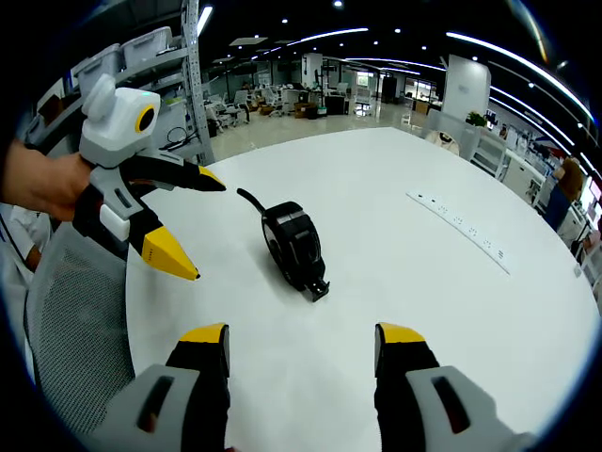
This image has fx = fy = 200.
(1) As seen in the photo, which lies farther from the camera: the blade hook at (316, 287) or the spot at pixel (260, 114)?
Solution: The spot at pixel (260, 114).
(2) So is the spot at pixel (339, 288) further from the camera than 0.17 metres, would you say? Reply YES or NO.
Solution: YES.
